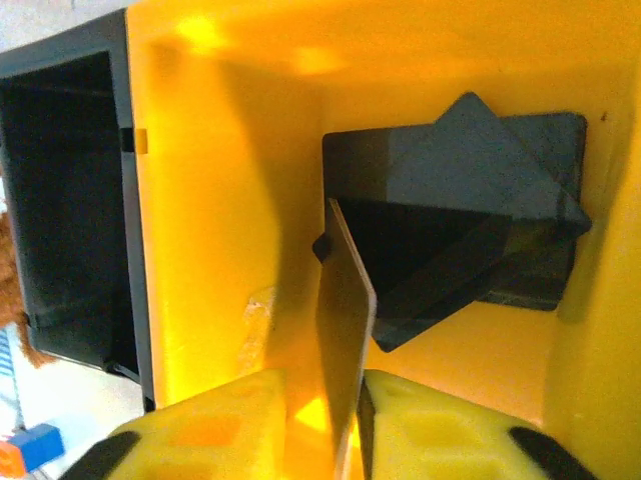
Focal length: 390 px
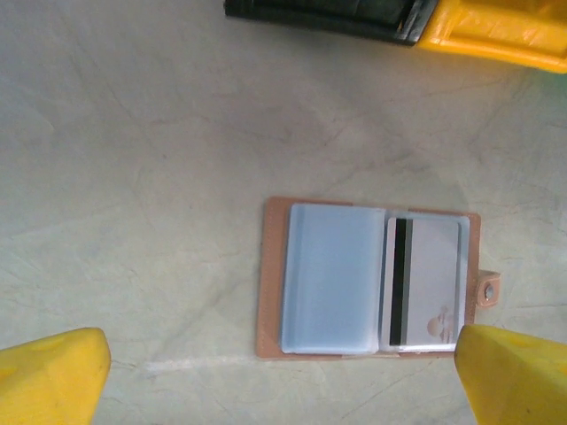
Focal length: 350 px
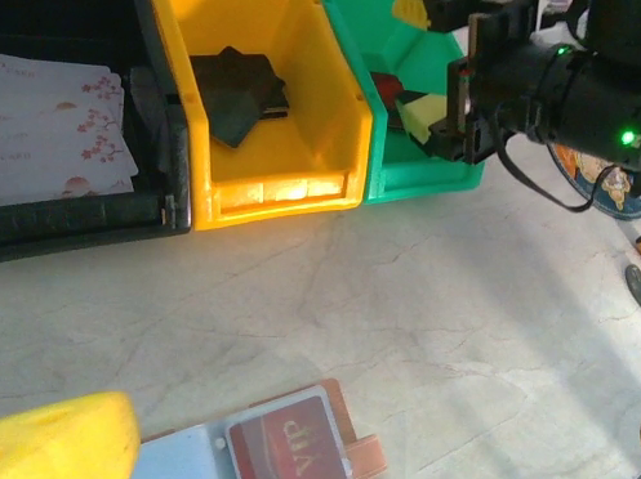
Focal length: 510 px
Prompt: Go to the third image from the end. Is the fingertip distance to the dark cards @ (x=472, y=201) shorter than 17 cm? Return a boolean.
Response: true

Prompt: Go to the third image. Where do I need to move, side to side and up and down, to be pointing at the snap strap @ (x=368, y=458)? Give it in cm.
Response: left: 1.0, then down: 18.4

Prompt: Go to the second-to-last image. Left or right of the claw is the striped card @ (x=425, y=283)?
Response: right

